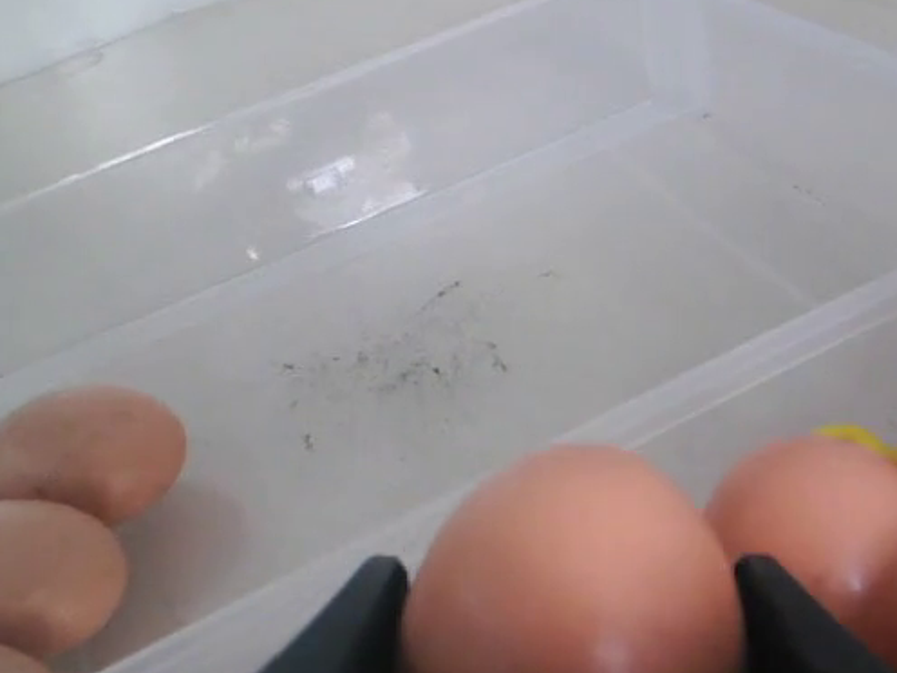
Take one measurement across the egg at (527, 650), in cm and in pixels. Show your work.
Actual size ≈ 3.9 cm
Edge pixels: (400, 650), (742, 650)
Apparent size = 742 − 400 = 342 px
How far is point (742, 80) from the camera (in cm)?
34.8
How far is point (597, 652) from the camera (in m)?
0.091
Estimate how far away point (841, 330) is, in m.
0.191
